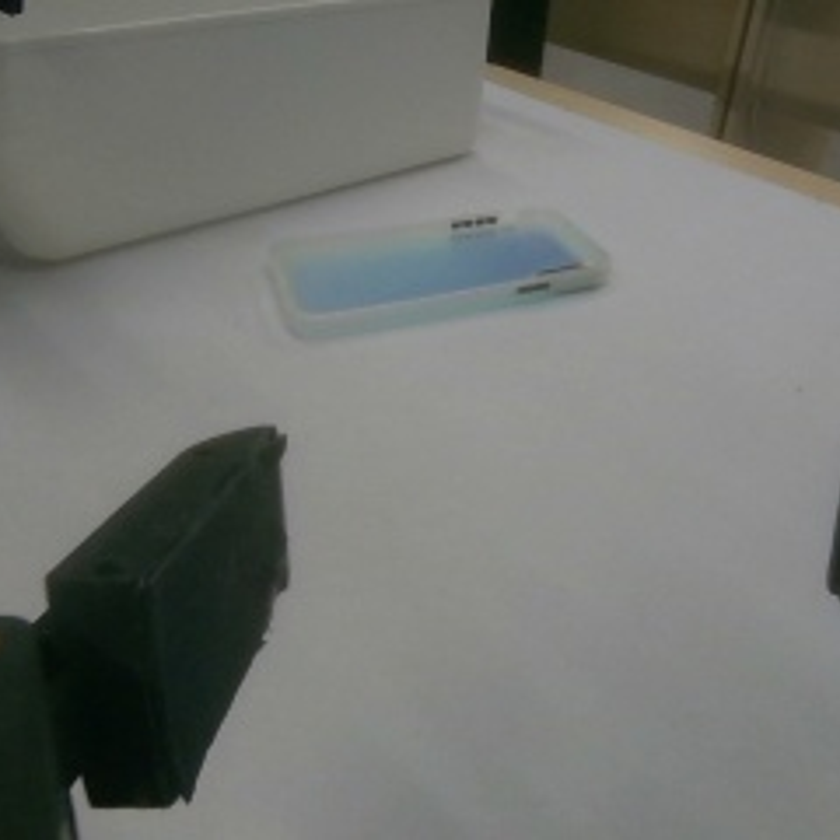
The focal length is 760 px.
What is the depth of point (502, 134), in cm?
49.6
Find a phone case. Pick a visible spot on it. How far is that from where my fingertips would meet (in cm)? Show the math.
Where the fingertips would meet: pixel (549, 464), depth: about 11.2 cm
Phone case: pixel (425, 271), depth: about 35.0 cm
Forward = object depth - fingertip depth = 35.0 - 11.2 = 23.8 cm
Right of the fingertips: about -3.8 cm
Down from the fingertips: about -7.5 cm
Total distance = sqrt(forward^2 + right^2 + down^2) = sqrt(23.8^2 + (-3.8)^2 + (-7.5)^2) = 25.2 cm
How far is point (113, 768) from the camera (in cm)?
6.6
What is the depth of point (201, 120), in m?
0.344
